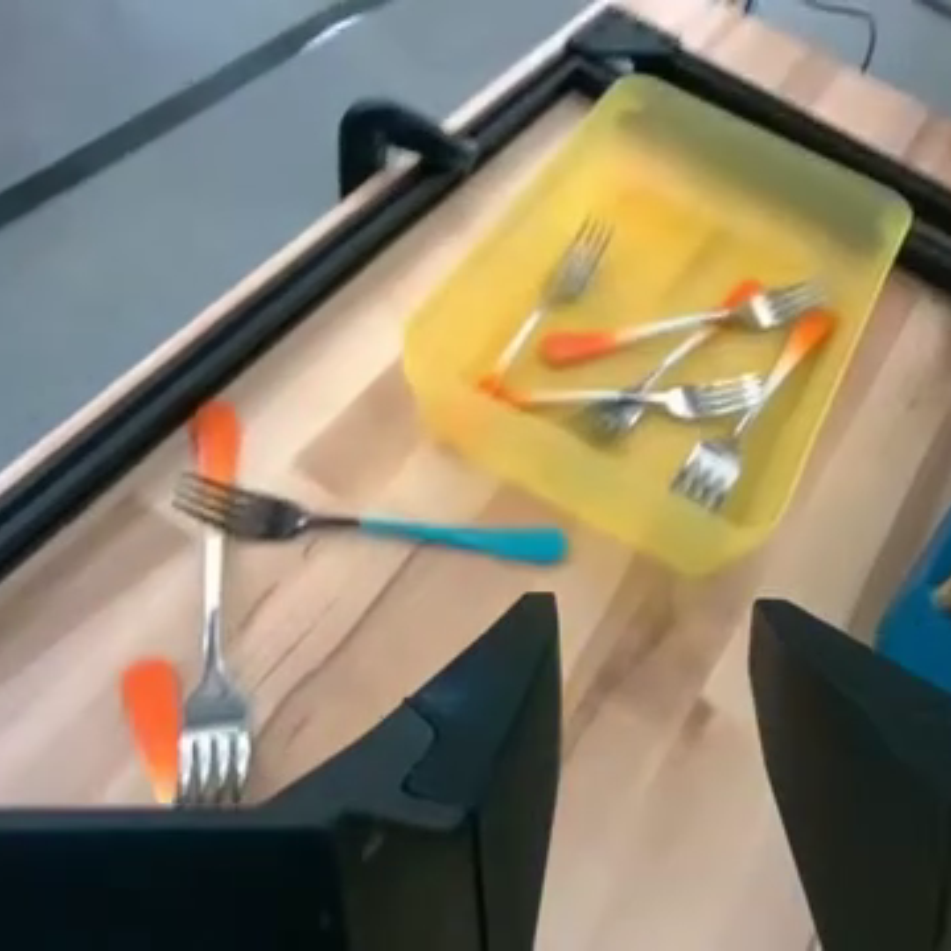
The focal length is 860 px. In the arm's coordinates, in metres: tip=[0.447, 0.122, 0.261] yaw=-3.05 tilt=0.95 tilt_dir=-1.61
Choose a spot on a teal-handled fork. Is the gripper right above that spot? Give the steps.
Teal-handled fork: pixel (376, 532)
Going straight down, the gripper lands at: (489, 915)
Error right in the image ≈ -0.063 m
Error up in the image ≈ 0.158 m
Image right, in the arm's axes = (cos(yaw), sin(yaw)) = (cos(-3.05), sin(-3.05)) = (-0.996, -0.091)
Image up, in the arm's axes = (-sin(yaw), cos(yaw)) = (0.091, -0.996)
Move = error right × image right + error up × image up = -0.063 × (-0.996, -0.091) + 0.158 × (0.091, -0.996) = (0.077, -0.152) m
New position = tip + move = (0.447, 0.122) + (0.077, -0.152) = (0.524, -0.030) m
Distance to move = √(0.077² + (-0.152)²) = 0.170 m
Lined up (within 0.02 m)? 0.170 ≥ 0.02, so no
